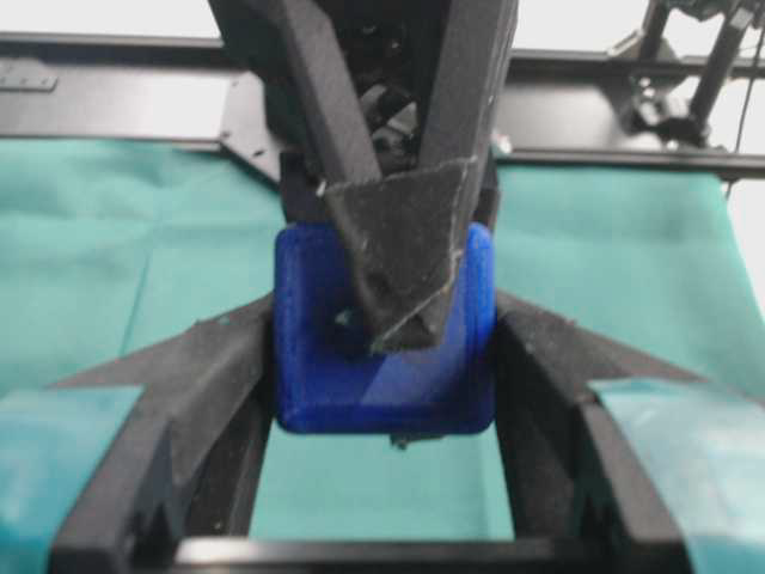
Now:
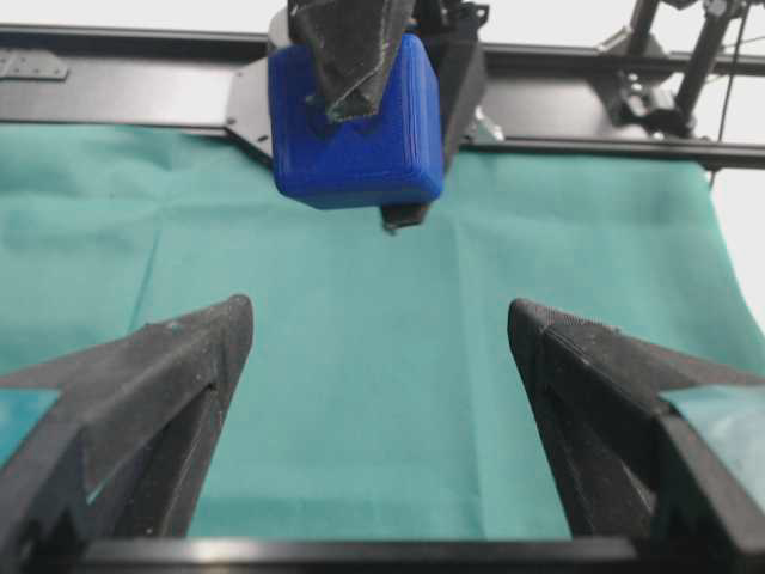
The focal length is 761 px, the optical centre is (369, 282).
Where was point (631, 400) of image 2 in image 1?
on the gripper
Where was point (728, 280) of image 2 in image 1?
[748, 301]
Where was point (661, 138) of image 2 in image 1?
[675, 148]
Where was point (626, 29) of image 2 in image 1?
[638, 32]
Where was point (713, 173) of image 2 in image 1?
[730, 185]
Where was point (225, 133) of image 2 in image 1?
[219, 147]
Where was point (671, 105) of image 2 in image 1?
[685, 113]
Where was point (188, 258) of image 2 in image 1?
[181, 283]
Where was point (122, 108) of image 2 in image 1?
[113, 120]
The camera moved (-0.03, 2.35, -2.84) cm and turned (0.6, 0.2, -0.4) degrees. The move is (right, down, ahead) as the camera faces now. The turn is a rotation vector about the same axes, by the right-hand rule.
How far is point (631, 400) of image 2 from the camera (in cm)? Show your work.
Same point in image 1: it moves with the camera, so can't triangulate
Estimated depth ≈ 10.4 cm
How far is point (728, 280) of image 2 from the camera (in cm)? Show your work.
Same point in image 1: (748, 301)
Lens distortion: small
With the camera's turn undone = (748, 301) rotated by (-0.6, -0.2, 0.4) degrees = (745, 312)
Parallax in y = 312 - 280 = 32 px
Pixels from centre = 312 - 282 = 30 px
Depth = (focal length * move down - pixels from centre * move ahead) / parallax = (761 * 2.35 - 30 * (-2.84)) / 32 = (1788.35 - (-85.2)) / 32 = 1873.55 / 32 = 58.5 cm
